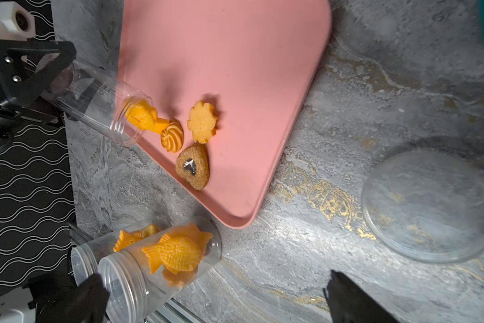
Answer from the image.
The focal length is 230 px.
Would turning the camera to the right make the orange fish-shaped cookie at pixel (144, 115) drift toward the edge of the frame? Yes
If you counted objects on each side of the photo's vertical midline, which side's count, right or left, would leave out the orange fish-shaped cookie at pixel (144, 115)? Right
